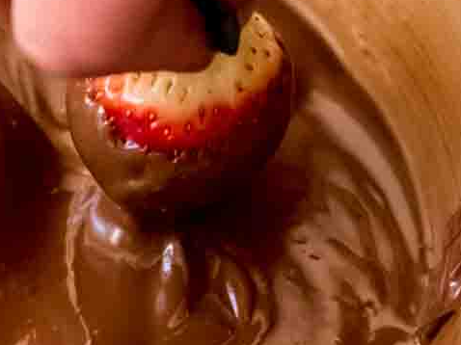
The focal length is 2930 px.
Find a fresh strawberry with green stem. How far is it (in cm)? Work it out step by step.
Location: (185, 126)
Opposite edges: (88, 166), (294, 81)
Size in pixels = √((294 − 88)² + (166 − 81)²) = 223 px
Real size ≈ 3.2 cm
Depth = focal length × real size / size in pixels = 2930 × 3.2 / 223 = 42.0 cm
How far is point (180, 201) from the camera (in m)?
0.422
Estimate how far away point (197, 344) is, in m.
0.415
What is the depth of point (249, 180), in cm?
43.5
